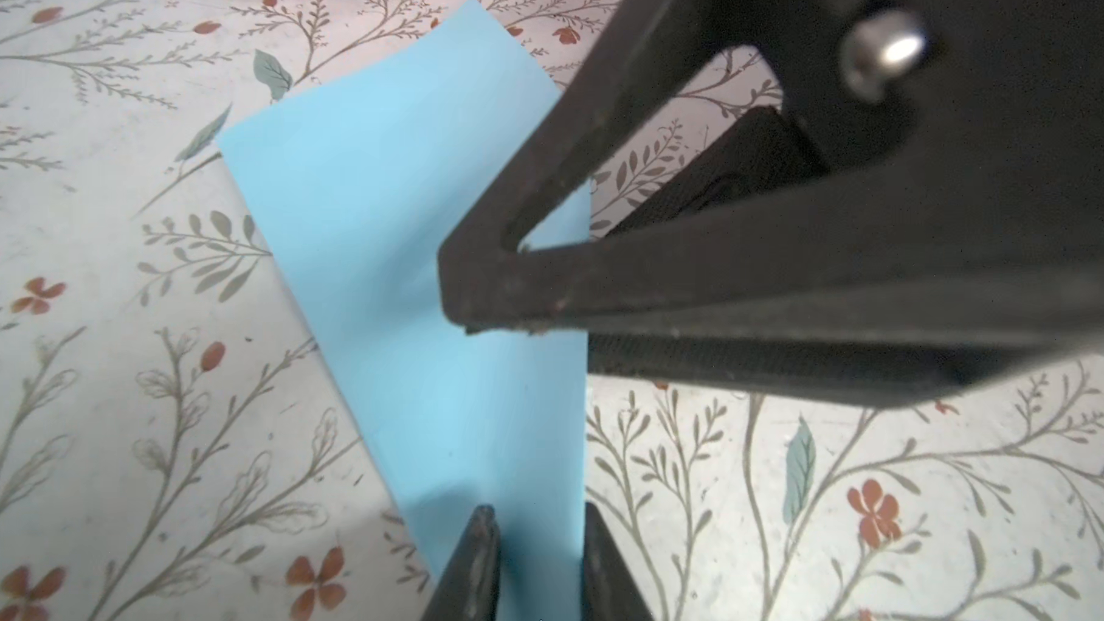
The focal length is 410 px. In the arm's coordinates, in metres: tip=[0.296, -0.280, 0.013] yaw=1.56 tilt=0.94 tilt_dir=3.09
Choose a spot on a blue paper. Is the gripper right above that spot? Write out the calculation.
Blue paper: pixel (362, 166)
Going straight down, the gripper lands at: (535, 530)
Error right in the picture ≈ -0.061 m
Error up in the picture ≈ 0.106 m
Picture right, in the arm's axes = (cos(yaw), sin(yaw)) = (cos(1.56), sin(1.56)) = (0.011, 1.000)
Picture up, in the arm's axes = (-sin(yaw), cos(yaw)) = (-1.000, 0.011)
Move = error right × picture right + error up × picture up = -0.061 × (0.011, 1.000) + 0.106 × (-1.000, 0.011) = (-0.107, -0.060) m
Target = tip + move = (0.296, -0.280) + (-0.107, -0.060) = (0.189, -0.340) m
Distance to move = √((-0.107)² + (-0.060)²) = 0.123 m
Lined up (within 0.02 m)? 0.123 ≥ 0.02, so no
